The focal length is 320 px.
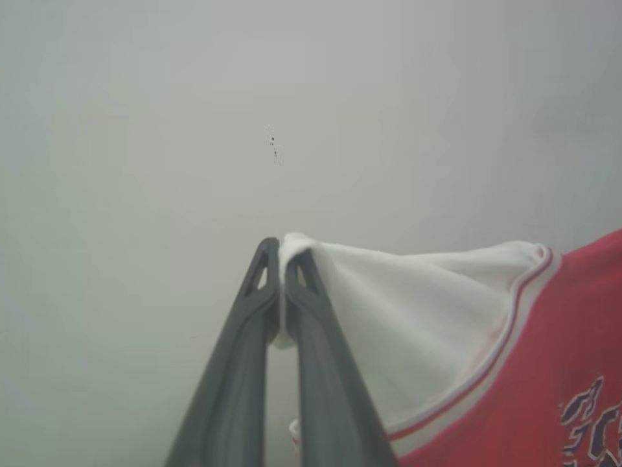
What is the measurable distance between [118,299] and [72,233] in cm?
14.4

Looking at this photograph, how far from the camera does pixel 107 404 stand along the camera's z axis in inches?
23.10

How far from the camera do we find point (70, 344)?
0.56m

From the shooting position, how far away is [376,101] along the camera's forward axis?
0.64m

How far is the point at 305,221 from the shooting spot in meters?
0.62

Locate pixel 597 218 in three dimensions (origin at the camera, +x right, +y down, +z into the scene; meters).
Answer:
(0.668, -0.035, 0.752)

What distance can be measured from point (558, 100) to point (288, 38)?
61.6cm

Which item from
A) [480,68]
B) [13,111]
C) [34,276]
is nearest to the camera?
[13,111]

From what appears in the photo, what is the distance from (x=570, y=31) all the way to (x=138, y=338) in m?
1.10

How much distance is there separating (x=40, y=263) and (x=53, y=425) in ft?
1.03

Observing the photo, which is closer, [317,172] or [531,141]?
[317,172]

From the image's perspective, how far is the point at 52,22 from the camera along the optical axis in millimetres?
458

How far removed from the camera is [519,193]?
27.94 inches

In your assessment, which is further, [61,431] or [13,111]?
[61,431]

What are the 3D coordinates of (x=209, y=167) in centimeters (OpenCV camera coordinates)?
(-19.0, -12.6, 58.7)

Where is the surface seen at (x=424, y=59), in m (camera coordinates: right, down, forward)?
(0.233, -0.357, 0.648)

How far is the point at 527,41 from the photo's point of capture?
67.9 cm

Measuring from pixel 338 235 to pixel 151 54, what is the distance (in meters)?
0.46

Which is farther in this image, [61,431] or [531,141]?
[531,141]

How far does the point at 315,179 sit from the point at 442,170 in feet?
0.88

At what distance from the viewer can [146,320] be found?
584 mm

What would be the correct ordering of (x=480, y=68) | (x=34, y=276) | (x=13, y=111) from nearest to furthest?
(x=13, y=111) → (x=34, y=276) → (x=480, y=68)

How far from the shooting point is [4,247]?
526 millimetres
